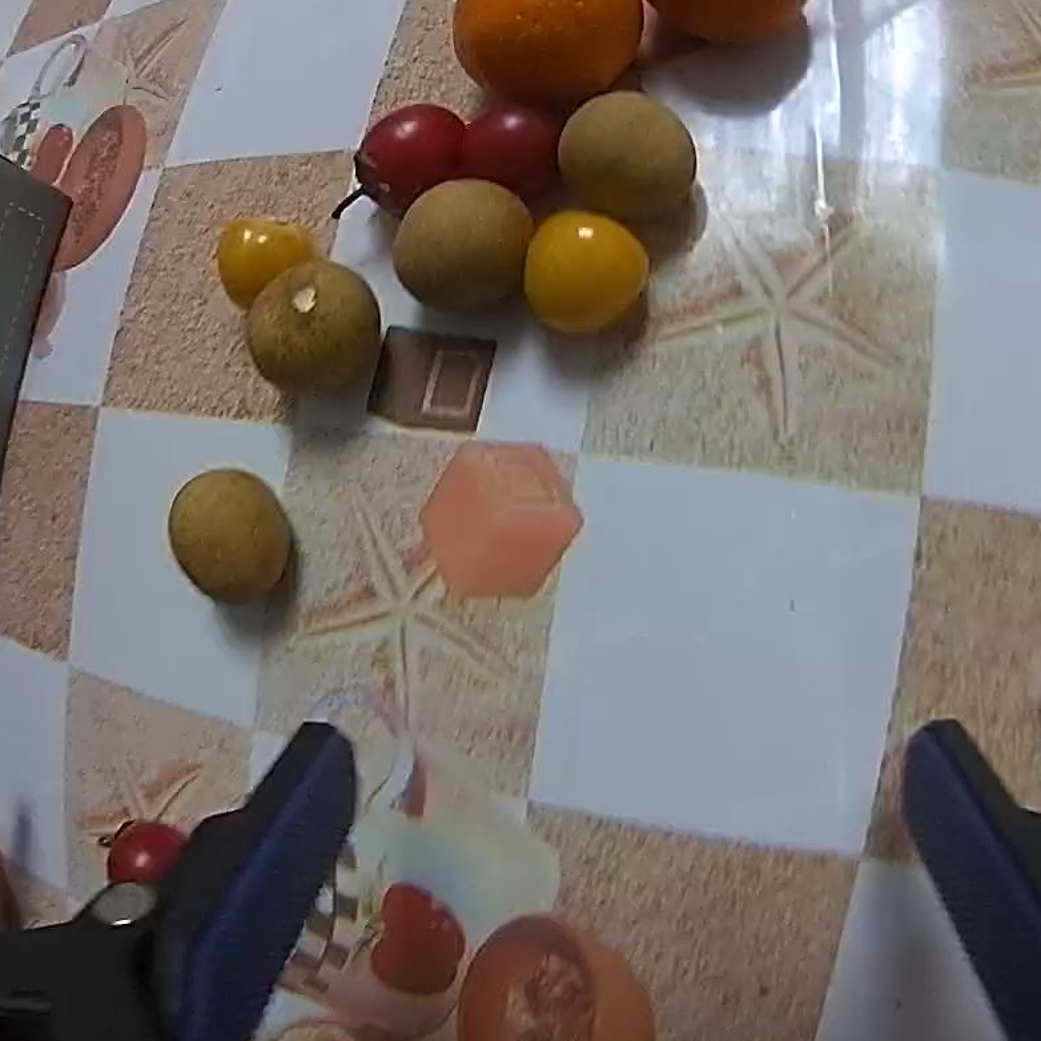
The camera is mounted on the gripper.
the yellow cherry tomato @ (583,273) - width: 21 mm
